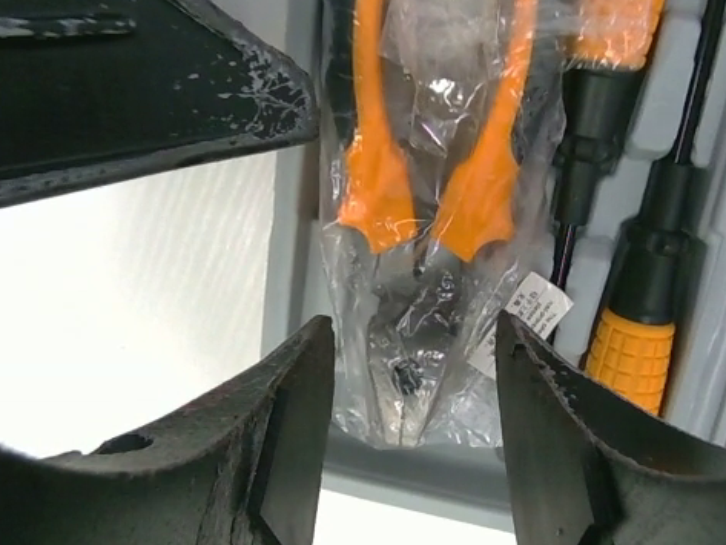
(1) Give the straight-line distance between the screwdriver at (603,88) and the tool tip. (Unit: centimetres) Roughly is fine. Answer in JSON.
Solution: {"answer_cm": 8}
